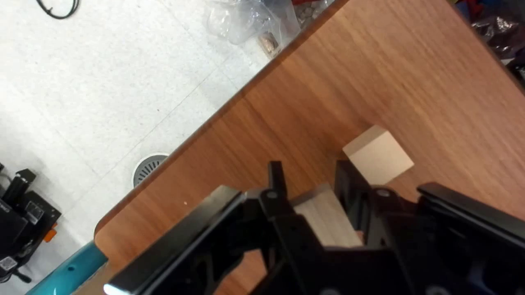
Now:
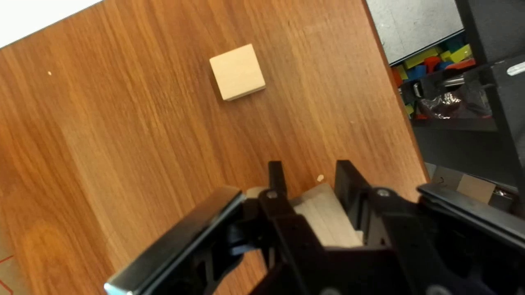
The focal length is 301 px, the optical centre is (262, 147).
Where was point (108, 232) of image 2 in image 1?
out of view
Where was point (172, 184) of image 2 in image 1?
hidden
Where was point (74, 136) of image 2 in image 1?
hidden
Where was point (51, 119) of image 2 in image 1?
hidden
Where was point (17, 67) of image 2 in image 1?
[150, 210]
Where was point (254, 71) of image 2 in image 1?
[394, 158]
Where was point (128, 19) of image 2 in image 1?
[236, 136]
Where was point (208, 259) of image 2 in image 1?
on the gripper
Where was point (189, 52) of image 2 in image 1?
[304, 146]
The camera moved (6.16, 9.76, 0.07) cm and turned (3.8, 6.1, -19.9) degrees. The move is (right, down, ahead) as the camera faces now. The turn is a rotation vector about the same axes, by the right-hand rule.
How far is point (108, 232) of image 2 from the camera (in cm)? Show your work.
Same point in image 1: out of view, so can't triangulate
Estimated depth ≈ 25.7 cm
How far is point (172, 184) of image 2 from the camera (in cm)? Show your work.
Same point in image 1: hidden, so can't triangulate
Estimated depth ≈ 24.9 cm
